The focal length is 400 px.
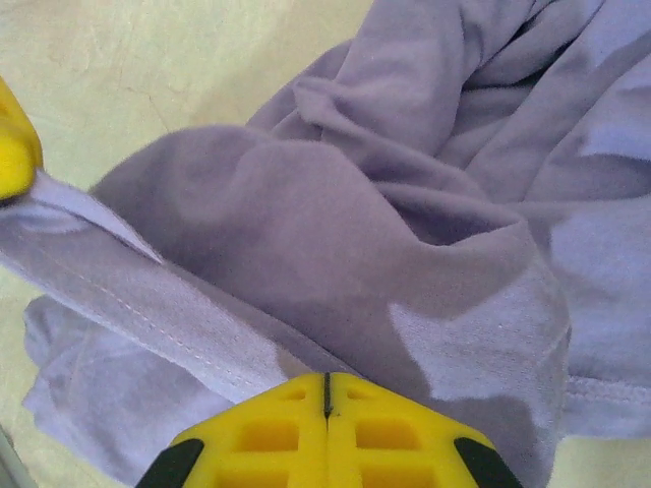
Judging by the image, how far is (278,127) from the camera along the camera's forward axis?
203 mm

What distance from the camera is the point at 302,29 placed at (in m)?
0.270

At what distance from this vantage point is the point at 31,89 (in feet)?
1.153

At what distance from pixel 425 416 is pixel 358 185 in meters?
0.068

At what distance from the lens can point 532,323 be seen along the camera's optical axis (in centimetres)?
10.3

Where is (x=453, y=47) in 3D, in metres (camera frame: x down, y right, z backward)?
(-0.091, 0.061, -0.182)

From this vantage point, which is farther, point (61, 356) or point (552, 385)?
point (61, 356)

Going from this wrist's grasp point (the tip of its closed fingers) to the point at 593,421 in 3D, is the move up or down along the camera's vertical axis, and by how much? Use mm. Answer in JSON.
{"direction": "down", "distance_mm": 30}

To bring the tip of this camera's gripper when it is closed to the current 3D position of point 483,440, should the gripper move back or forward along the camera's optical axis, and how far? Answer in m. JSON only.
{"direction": "back", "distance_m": 0.030}

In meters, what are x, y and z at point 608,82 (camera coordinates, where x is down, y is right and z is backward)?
(-0.070, 0.124, -0.170)

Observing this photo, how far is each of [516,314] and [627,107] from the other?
11.4cm

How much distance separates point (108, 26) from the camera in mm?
341

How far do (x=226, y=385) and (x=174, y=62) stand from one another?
0.279 metres

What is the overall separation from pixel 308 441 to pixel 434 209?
8.8 centimetres

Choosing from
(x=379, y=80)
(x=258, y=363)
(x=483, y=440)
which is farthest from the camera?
(x=379, y=80)

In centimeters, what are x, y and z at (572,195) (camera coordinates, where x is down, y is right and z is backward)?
(-2.1, 10.5, -16.6)

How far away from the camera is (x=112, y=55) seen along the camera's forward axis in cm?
32.8

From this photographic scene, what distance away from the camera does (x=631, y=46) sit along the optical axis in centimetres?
16.8

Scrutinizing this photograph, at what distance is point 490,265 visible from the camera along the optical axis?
102 millimetres

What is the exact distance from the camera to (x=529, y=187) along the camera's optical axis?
171 mm

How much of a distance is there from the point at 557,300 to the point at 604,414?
0.074m

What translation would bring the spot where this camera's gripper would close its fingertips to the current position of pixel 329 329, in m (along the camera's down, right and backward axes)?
(-0.012, 0.001, -0.014)

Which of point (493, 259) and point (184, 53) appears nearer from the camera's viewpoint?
point (493, 259)

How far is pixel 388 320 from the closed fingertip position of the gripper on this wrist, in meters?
0.025

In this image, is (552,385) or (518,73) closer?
(552,385)

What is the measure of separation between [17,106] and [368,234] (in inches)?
4.15

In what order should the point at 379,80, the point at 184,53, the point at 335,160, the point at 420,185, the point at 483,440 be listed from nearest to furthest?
1. the point at 483,440
2. the point at 335,160
3. the point at 420,185
4. the point at 379,80
5. the point at 184,53
